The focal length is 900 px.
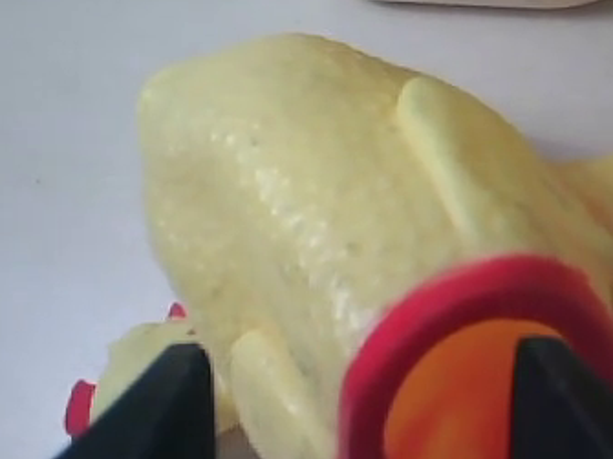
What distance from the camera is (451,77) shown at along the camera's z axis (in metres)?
0.313

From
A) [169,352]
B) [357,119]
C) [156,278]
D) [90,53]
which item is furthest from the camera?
[90,53]

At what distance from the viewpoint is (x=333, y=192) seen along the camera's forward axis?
15.1 centimetres

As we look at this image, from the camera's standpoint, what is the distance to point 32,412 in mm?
348

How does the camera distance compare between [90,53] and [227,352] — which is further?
[90,53]

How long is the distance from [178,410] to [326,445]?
5.0 cm

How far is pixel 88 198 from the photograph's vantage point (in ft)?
1.256

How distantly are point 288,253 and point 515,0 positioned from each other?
7.19 inches

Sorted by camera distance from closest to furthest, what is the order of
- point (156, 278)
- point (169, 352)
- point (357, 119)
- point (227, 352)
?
1. point (169, 352)
2. point (357, 119)
3. point (227, 352)
4. point (156, 278)

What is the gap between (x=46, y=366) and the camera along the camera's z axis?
0.355 metres

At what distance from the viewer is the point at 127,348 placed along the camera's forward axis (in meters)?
0.297

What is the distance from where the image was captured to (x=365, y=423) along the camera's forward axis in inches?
5.13

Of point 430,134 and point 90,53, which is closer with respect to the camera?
point 430,134

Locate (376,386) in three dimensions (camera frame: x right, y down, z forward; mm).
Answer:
(10, 22, 129)

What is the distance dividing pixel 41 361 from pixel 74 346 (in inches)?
0.61

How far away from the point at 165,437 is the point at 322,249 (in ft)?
0.184

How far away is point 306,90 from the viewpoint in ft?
0.568

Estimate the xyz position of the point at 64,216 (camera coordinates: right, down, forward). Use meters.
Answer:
(-0.100, -0.006, 0.385)

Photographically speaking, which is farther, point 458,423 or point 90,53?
point 90,53

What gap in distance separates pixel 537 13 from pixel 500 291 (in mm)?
204

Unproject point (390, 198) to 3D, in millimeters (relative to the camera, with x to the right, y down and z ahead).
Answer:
(14, -5, 146)

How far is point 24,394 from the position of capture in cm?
35.4
